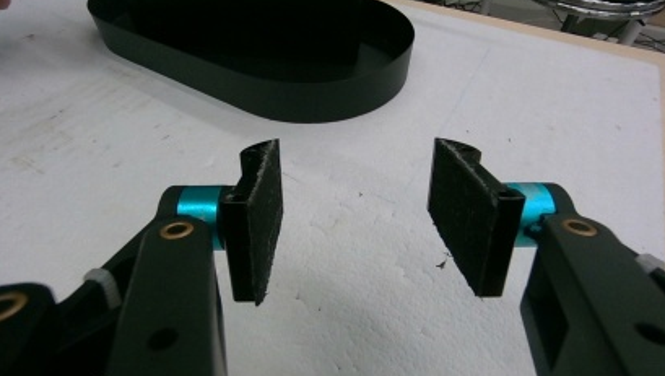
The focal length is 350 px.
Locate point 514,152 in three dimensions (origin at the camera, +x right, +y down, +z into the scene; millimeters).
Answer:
(111, -22, 216)

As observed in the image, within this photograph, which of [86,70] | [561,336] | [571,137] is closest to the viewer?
[561,336]

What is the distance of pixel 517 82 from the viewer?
272 mm

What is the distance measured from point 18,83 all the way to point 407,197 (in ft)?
0.984

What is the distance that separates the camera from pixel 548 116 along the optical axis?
0.243 metres

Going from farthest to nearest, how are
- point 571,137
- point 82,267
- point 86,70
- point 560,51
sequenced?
point 560,51, point 86,70, point 571,137, point 82,267

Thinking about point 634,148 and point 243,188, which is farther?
point 634,148

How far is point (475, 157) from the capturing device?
0.097 meters

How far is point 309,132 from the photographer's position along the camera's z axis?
227 millimetres

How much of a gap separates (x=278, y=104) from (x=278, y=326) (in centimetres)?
13.7

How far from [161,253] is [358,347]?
97mm

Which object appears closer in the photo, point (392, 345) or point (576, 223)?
point (576, 223)

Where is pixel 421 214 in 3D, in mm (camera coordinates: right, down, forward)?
(46, 13, 183)

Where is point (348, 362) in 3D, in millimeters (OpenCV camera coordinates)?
(6, 66, 134)

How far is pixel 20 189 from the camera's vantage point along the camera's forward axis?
0.625 ft

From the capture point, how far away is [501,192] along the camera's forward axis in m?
0.077

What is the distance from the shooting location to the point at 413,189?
0.637 feet

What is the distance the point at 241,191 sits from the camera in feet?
0.263

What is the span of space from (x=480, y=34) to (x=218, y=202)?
331mm

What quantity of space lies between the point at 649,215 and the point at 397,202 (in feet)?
0.428

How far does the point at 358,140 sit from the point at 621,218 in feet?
0.478

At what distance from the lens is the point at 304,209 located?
0.603ft
